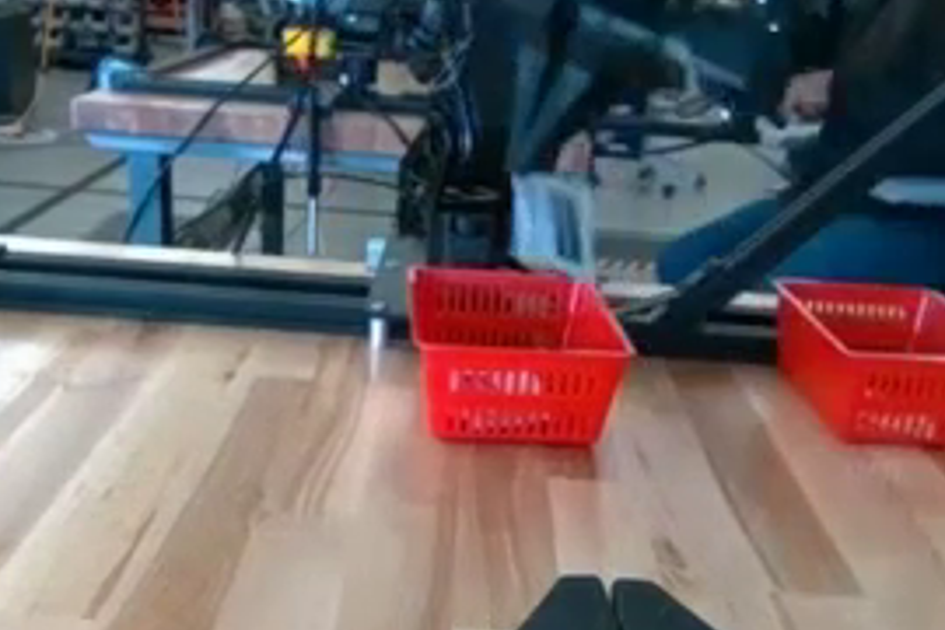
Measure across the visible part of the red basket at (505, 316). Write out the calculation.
Actual span ≈ 10.6 cm
Edge pixels: (421, 353), (623, 364)
Span in pixels = √((623 − 421)² + (364 − 353)²) = 202 px
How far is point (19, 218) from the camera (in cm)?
352.3
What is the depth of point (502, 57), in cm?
66.6
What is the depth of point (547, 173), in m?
0.562
